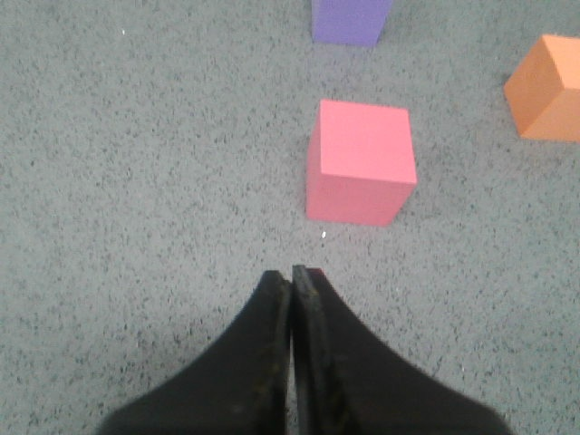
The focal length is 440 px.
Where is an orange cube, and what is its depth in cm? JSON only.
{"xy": [546, 88], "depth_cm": 35.2}
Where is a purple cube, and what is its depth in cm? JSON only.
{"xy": [352, 20], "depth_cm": 39.4}
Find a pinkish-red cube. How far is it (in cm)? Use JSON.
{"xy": [362, 175], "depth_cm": 26.6}
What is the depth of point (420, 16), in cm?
45.4
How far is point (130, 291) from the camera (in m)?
0.27
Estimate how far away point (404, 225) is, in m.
0.32
